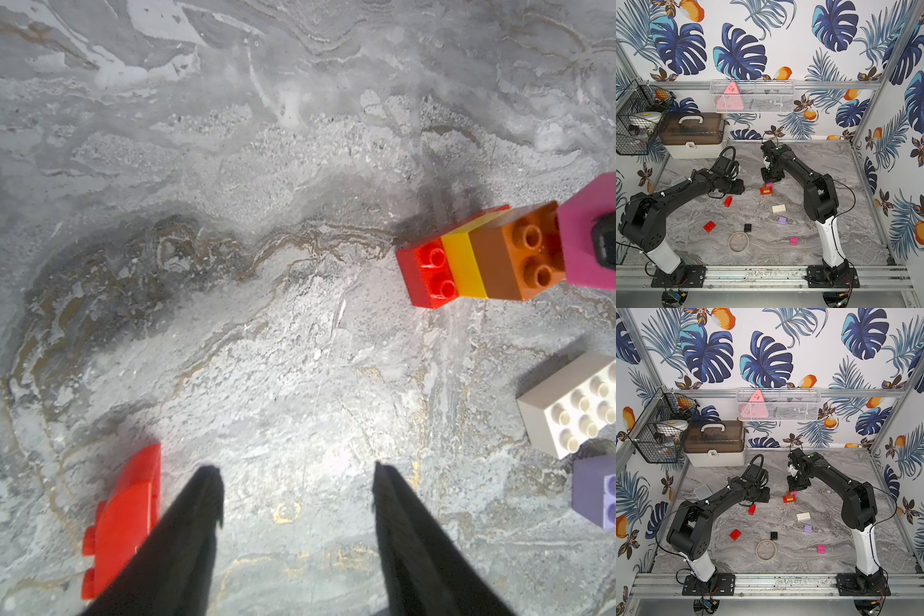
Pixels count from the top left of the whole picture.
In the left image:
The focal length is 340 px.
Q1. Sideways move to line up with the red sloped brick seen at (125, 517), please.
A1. 65 mm to the left

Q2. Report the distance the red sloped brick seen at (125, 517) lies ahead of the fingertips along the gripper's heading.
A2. 18 mm

